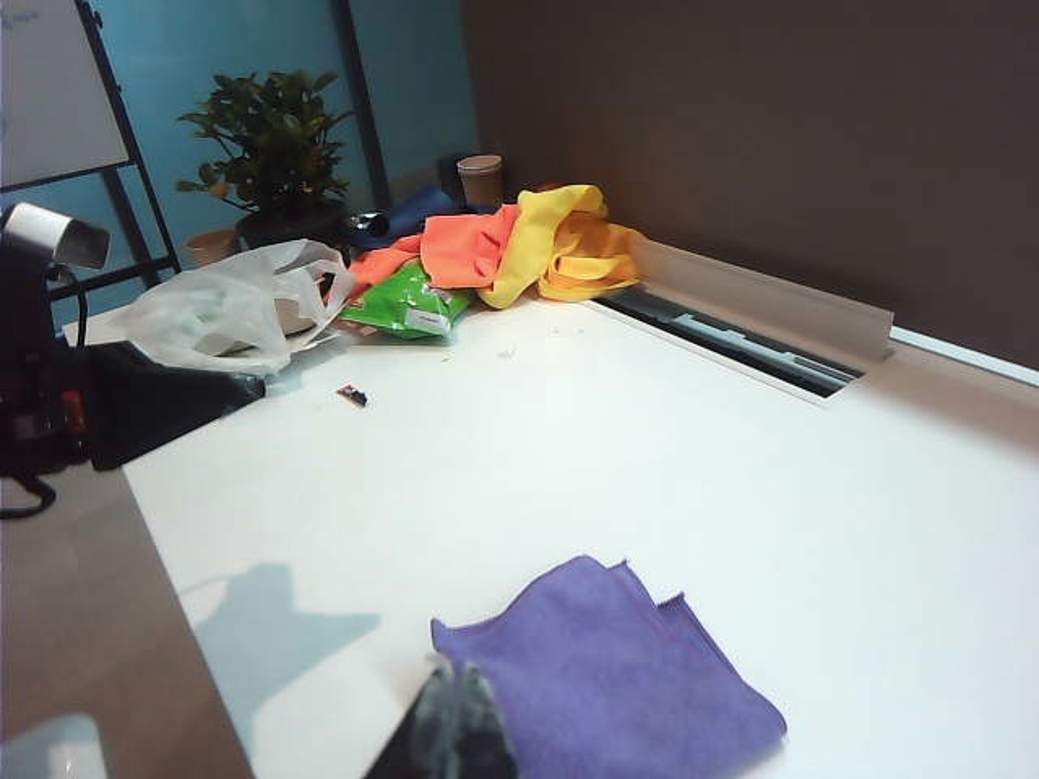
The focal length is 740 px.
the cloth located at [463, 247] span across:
11.2 centimetres.
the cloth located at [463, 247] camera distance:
97.8 centimetres.
